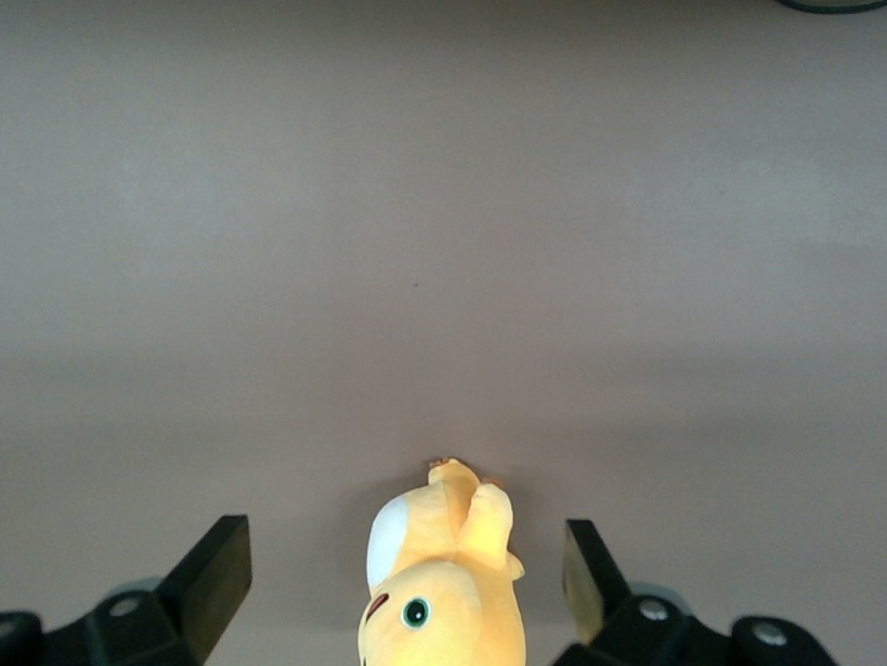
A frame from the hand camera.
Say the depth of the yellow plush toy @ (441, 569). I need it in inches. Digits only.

16.1

